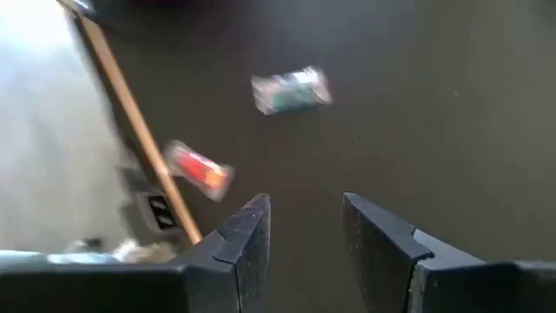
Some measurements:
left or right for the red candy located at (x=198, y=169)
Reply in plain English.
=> Confirmed: left.
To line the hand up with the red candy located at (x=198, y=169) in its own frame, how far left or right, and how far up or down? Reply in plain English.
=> It's 107 millimeters to the left and 69 millimeters down.
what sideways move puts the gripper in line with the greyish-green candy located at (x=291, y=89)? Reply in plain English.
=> Roughly 2 millimeters to the left.
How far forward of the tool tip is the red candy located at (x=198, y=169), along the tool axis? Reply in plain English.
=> 196 millimeters in the pointing direction.
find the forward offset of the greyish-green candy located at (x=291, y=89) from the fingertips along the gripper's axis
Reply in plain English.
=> Roughly 226 millimeters.
